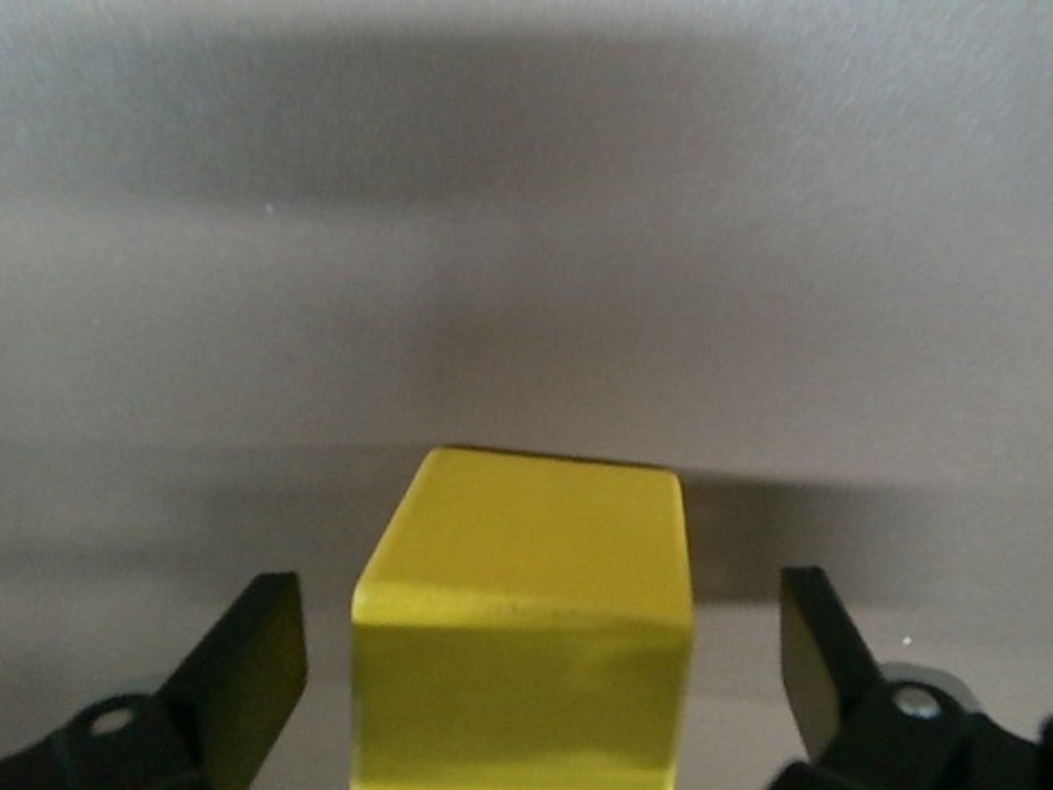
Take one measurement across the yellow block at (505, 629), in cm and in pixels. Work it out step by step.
True size ≈ 5.1 cm
Endpoints: (353, 628), (689, 632)
Size in pixels = √((689 - 353)² + (632 - 628)²) = 336 px
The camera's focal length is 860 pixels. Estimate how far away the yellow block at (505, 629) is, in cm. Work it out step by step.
Distance from the camera = focal length · true size / size in pixels = 860 · 5.1 / 336 = 13.1 cm
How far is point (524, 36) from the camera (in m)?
0.154
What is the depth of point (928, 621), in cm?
17.8
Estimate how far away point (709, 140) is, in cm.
15.7
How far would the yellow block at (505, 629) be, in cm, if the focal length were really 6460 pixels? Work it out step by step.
Distance from the camera = focal length · true size / size in pixels = 6460 · 5.1 / 336 = 98.1 cm
